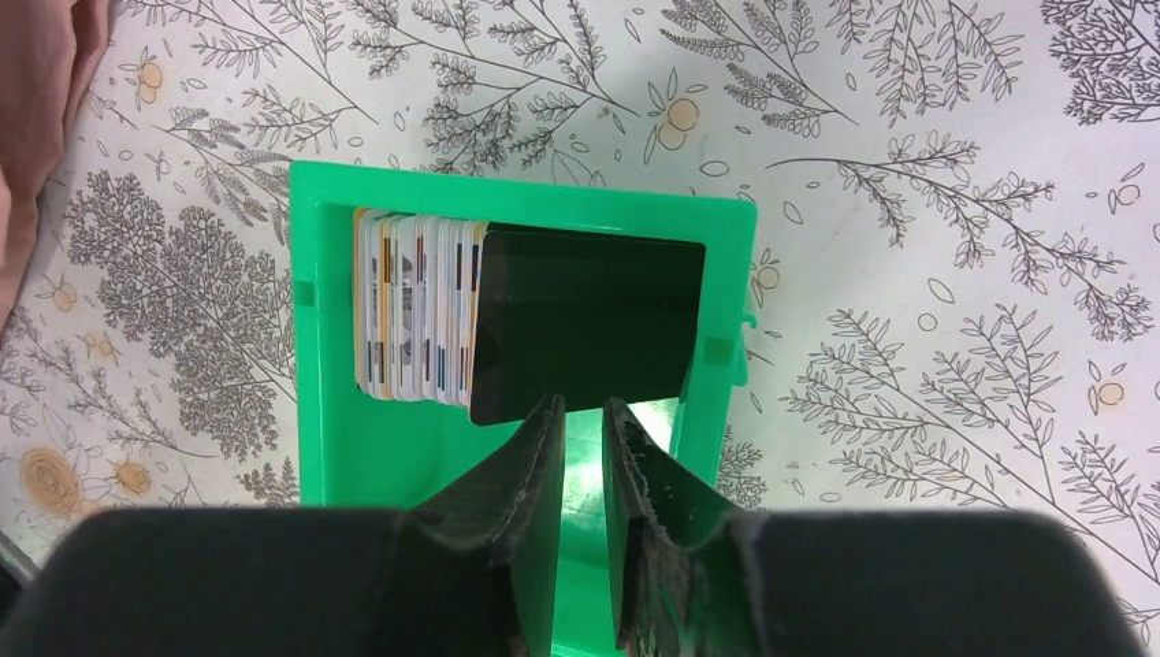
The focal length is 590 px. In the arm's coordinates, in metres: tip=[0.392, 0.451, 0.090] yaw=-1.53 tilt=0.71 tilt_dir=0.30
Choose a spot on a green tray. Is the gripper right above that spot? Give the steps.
Green tray: pixel (364, 468)
Where the gripper would land: (610, 369)
Error right in the image: about -0.078 m
Error up in the image: about -0.034 m
Image right, in the arm's axes = (cos(yaw), sin(yaw)) = (cos(-1.53), sin(-1.53)) = (0.041, -0.999)
Image up, in the arm's axes = (-sin(yaw), cos(yaw)) = (0.999, 0.041)
Move = error right * image right + error up * image up = -0.078 * (0.041, -0.999) + (-0.034) * (0.999, 0.041) = (-0.037, 0.077) m
Target = tip + move = (0.392, 0.451) + (-0.037, 0.077) = (0.355, 0.528) m
Distance to move = sqrt((-0.037)^2 + 0.077^2) = 0.085 m
Lined up (within 0.02 m)? 0.085 >= 0.02, so no
